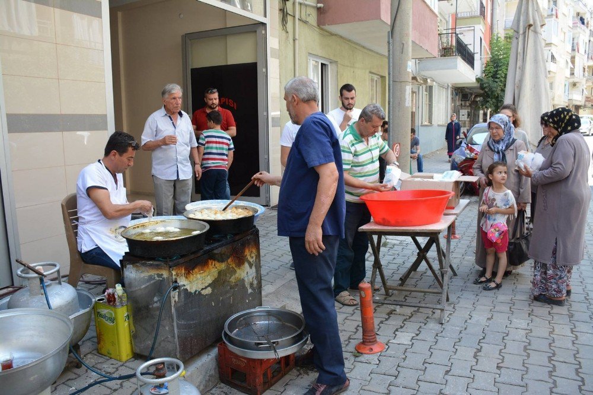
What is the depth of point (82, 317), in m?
3.27
